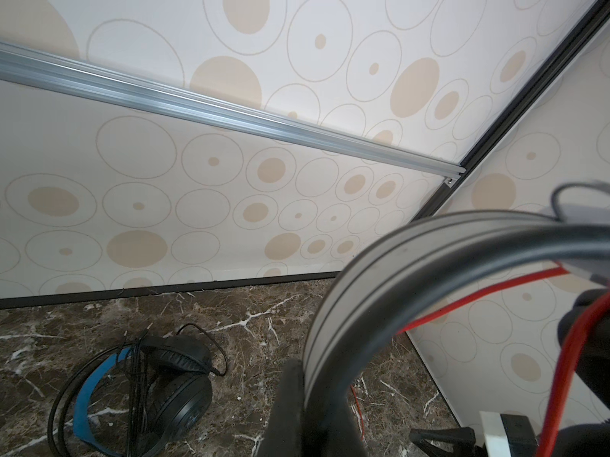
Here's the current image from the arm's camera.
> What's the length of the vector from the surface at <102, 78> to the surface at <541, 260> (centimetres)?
Best guess: 41.8cm.
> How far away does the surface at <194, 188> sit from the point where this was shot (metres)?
The surface at <194, 188> sits about 0.484m away.
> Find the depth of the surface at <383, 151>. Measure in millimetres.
About 538mm.
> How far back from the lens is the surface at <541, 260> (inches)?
Around 2.2in.
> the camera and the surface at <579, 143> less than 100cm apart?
Yes.
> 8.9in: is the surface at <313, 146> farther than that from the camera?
Yes.
